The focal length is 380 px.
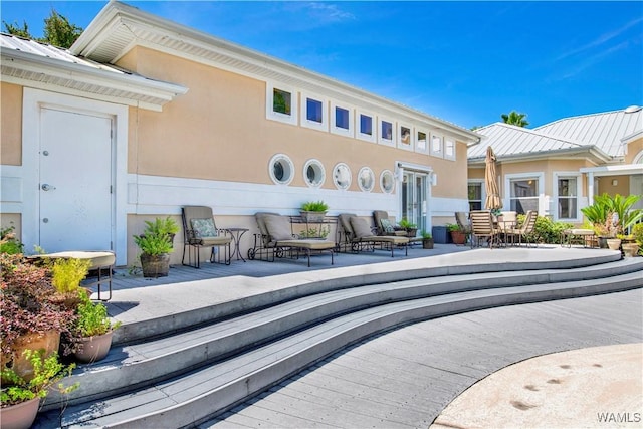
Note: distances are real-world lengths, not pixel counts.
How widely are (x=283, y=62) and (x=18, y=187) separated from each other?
5.15 metres

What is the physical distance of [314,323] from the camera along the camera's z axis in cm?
435

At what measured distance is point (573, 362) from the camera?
3.96 meters

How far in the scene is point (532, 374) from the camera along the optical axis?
3648 millimetres

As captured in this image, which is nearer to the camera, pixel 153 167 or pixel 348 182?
pixel 153 167

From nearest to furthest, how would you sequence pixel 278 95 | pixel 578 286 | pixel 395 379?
pixel 395 379
pixel 578 286
pixel 278 95

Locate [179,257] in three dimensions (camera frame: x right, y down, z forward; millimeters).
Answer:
(-2582, 785, 6953)

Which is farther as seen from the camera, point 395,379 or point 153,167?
point 153,167

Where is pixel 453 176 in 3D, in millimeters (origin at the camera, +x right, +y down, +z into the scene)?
(4910, -1419, 14227)

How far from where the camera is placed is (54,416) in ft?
7.72

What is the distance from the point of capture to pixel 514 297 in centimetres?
631

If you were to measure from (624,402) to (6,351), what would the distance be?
14.6ft

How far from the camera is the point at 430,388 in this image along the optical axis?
10.9 feet

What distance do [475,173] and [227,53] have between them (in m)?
12.5

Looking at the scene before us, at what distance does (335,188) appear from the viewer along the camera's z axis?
9883 millimetres

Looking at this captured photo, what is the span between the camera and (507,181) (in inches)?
622

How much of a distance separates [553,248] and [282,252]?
8306mm

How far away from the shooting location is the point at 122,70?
20.7ft

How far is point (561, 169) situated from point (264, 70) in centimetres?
1267

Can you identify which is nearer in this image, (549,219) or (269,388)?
(269,388)

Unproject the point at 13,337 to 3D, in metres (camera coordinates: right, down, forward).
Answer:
(-1.79, 0.71, 2.22)

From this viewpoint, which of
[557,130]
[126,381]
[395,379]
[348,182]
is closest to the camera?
[126,381]

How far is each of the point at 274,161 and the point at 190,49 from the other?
2.71m
